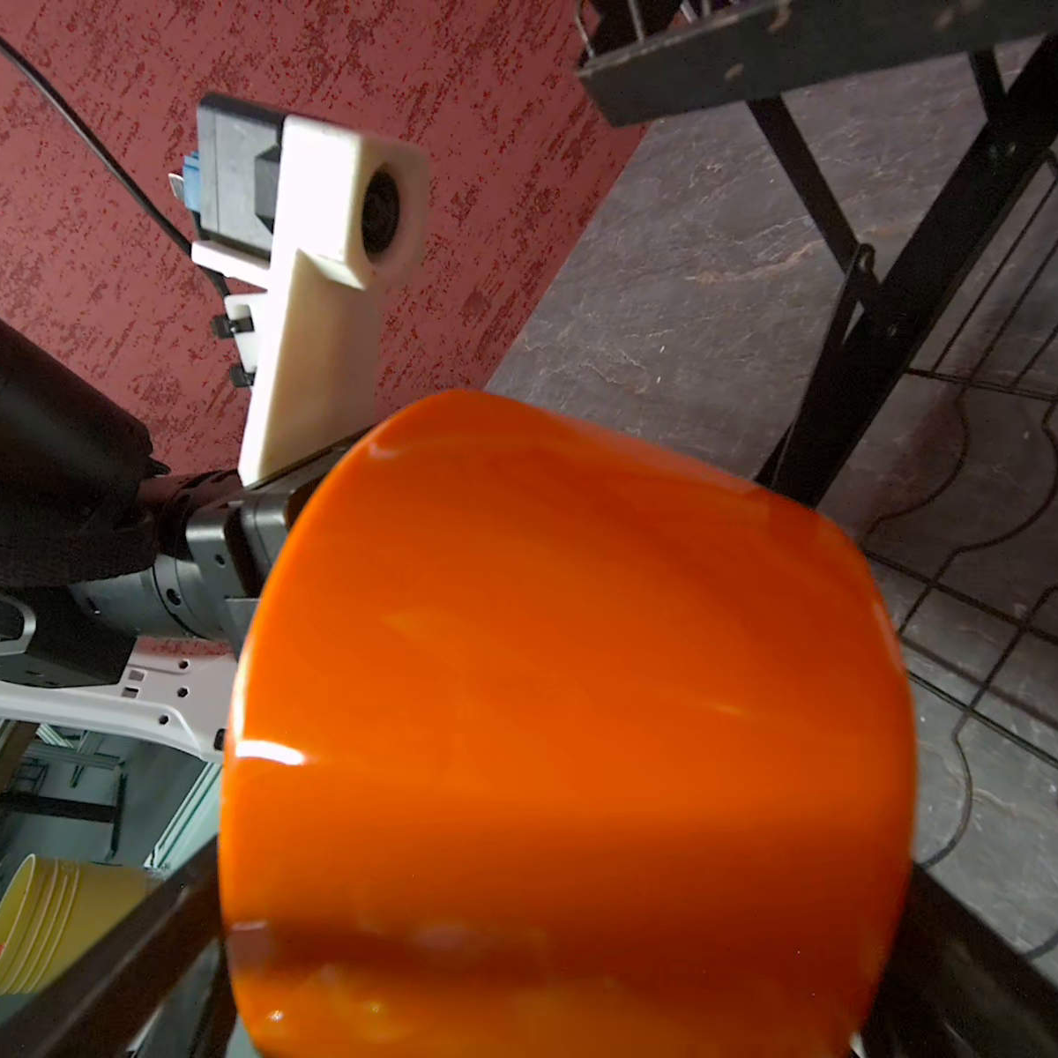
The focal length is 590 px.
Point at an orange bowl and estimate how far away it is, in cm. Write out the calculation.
Pixel: (573, 751)
Endpoints: (231, 724), (912, 724)
Size in the image = 912 - 231 = 681 px
Real size ≈ 7.4 cm
Depth = focal length × real size / size in the image = 590 × 7.4 / 681 = 6.4 cm
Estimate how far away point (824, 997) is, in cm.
6.6
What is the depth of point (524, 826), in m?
0.06
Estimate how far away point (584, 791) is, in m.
0.06
